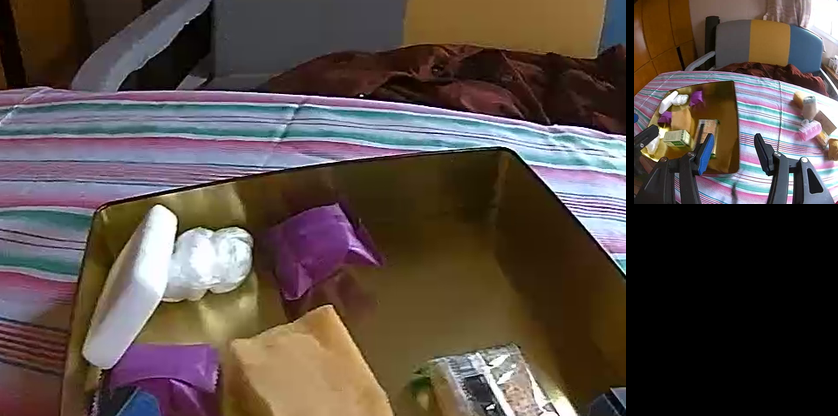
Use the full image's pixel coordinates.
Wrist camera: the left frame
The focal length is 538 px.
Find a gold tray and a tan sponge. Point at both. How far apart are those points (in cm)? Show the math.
Gold tray: pixel (559, 228), depth: about 31.0 cm
Tan sponge: pixel (308, 398), depth: about 22.3 cm
Gap across the image: about 15.9 cm
Depth gap = 31.0 - 22.3 = 8.7 cm
Total distance = sqrt(gap across the image^2 + depth gap^2) = sqrt(15.9^2 + 8.7^2) = 18.1 cm
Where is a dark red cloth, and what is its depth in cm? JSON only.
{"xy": [550, 84], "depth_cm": 82.5}
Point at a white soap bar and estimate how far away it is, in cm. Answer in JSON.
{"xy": [132, 284], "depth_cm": 22.5}
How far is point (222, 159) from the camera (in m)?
0.429
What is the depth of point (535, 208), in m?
0.332
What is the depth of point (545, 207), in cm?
32.2
